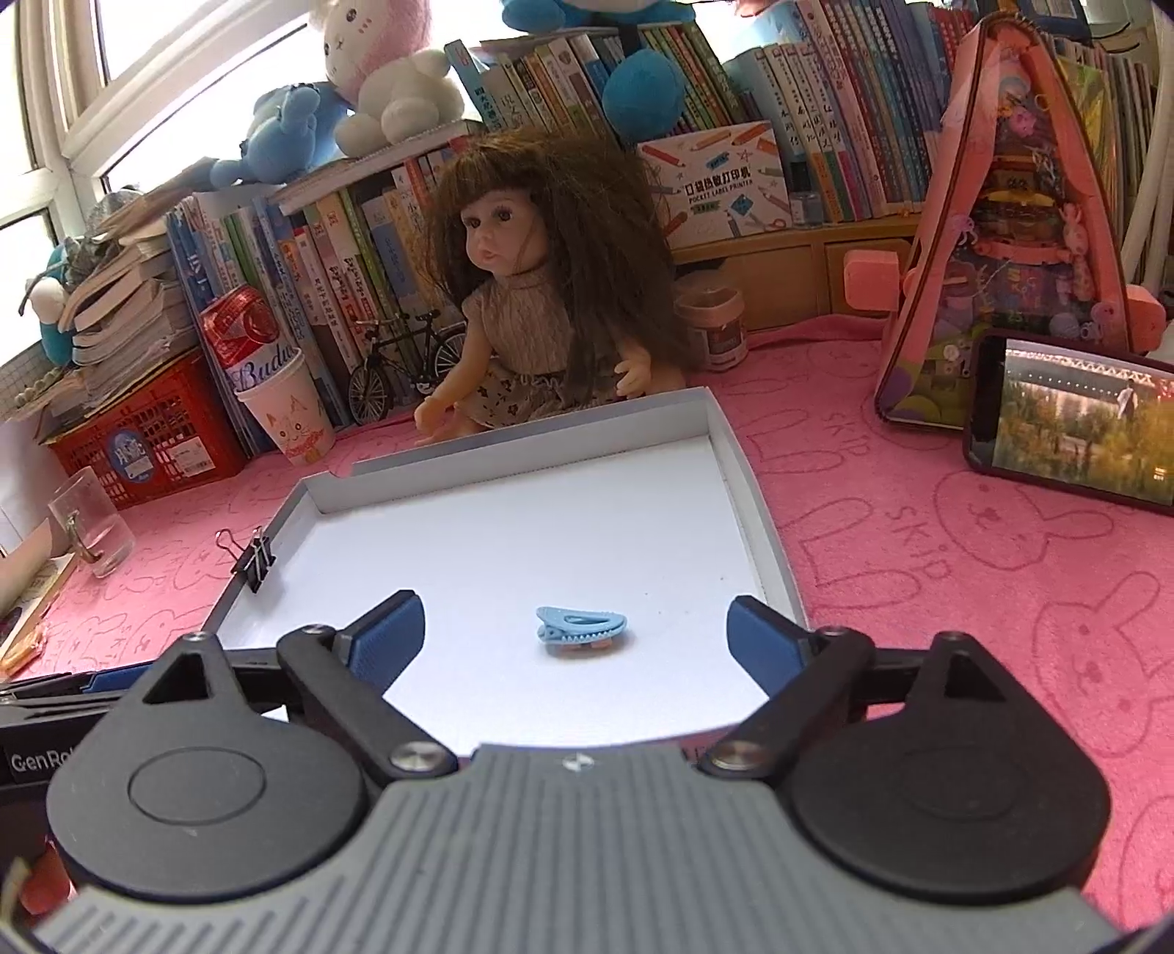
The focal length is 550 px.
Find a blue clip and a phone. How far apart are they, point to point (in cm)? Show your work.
Blue clip: at (564, 627), depth ~ 22.8 cm
Phone: at (1029, 425), depth ~ 22.0 cm
Difference across the image ~ 26.4 cm
Depth difference = 22.8 - 22.0 = 0.8 cm
Distance = sqrt(difference across the image**2 + depth difference**2) = sqrt(26.4**2 + 0.8**2) = 26.4 cm
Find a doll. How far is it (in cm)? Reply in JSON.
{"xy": [548, 246], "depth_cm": 35.4}
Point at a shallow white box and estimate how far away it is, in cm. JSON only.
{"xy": [629, 508], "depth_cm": 30.4}
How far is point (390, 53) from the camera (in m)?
0.409
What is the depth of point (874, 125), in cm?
37.4
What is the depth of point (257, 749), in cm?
5.1
